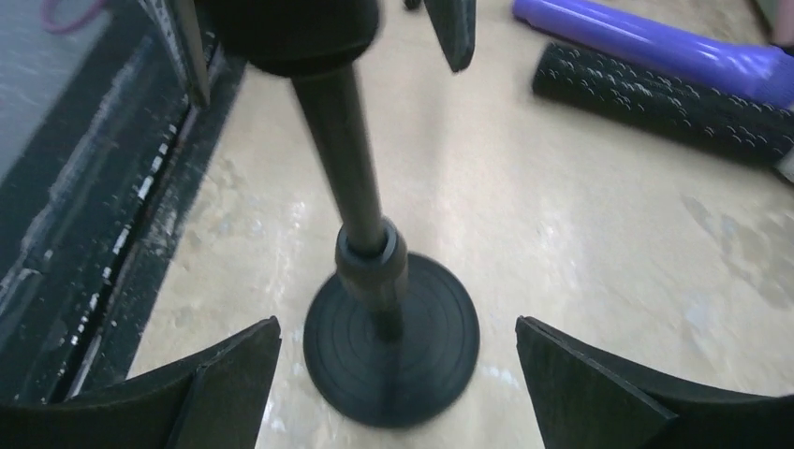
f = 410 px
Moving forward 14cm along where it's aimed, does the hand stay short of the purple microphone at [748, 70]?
yes
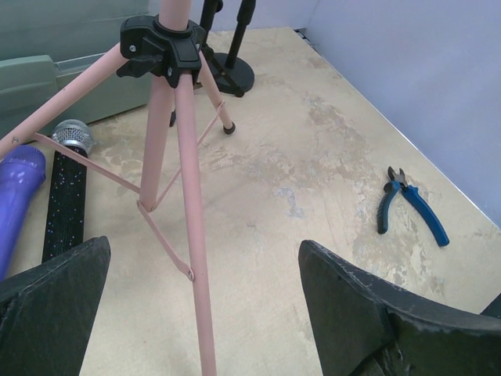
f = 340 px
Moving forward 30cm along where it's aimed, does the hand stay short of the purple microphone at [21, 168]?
no
